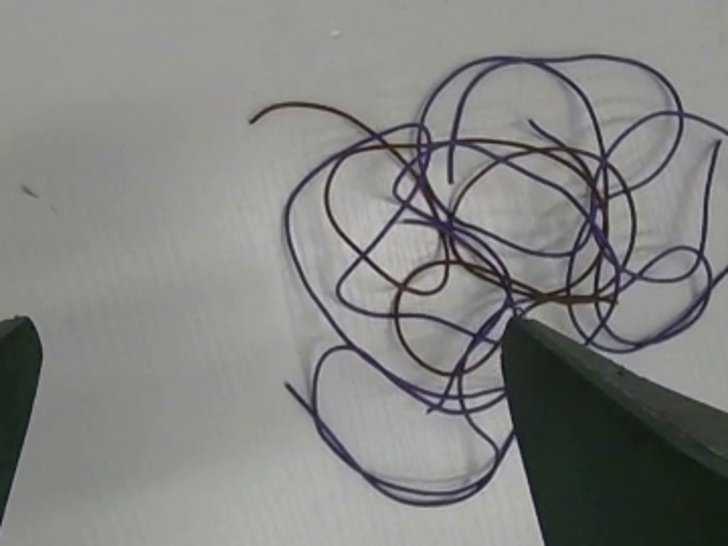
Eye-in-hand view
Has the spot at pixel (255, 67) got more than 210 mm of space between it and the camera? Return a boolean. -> true
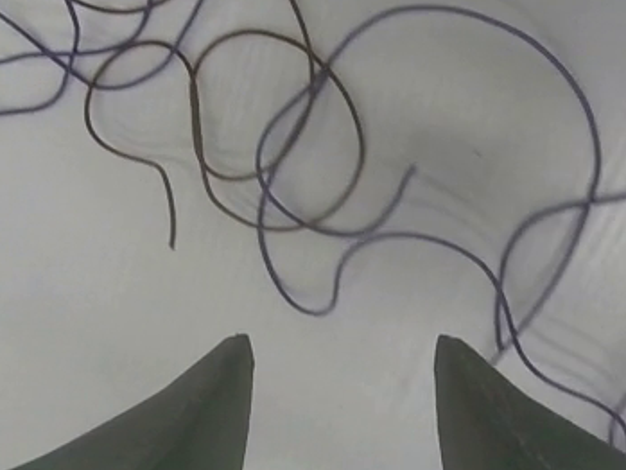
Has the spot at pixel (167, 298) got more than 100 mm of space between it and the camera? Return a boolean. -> true
